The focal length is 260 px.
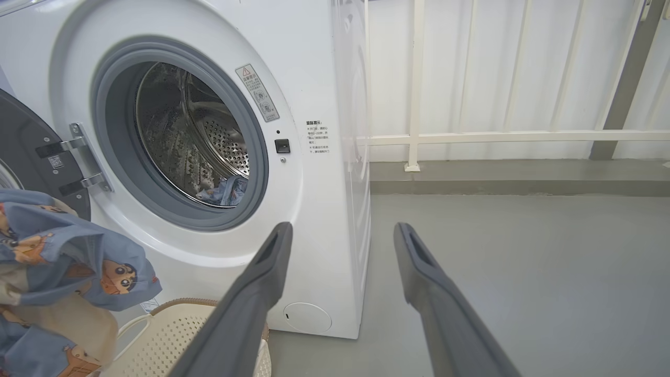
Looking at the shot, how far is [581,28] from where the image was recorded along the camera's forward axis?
0.854 metres

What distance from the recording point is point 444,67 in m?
0.997

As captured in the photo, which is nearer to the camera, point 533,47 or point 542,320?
point 542,320

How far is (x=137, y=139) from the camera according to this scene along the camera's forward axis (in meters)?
0.511

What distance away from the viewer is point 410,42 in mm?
963

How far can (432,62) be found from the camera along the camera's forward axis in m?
0.995

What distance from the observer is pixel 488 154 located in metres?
1.170

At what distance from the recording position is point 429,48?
38.41 inches

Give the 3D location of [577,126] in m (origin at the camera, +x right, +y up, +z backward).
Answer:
(1.002, 0.253, -1.017)

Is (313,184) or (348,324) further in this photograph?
(348,324)

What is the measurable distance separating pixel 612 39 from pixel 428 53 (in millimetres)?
659

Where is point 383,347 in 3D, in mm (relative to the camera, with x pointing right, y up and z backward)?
(105, -342, -544)

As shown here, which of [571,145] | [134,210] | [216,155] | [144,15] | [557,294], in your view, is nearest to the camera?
[144,15]

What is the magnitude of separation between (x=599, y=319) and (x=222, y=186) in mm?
907

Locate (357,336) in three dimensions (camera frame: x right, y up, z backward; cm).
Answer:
(4.8, -31.7, -54.3)

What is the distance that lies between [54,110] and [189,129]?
350mm

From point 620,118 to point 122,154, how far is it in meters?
1.644

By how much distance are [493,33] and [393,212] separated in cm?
76.1

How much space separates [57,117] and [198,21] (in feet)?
1.109

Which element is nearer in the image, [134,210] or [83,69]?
[83,69]

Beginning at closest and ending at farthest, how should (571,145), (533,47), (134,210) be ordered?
1. (134,210)
2. (533,47)
3. (571,145)

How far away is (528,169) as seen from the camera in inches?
41.91

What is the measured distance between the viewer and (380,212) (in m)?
1.007
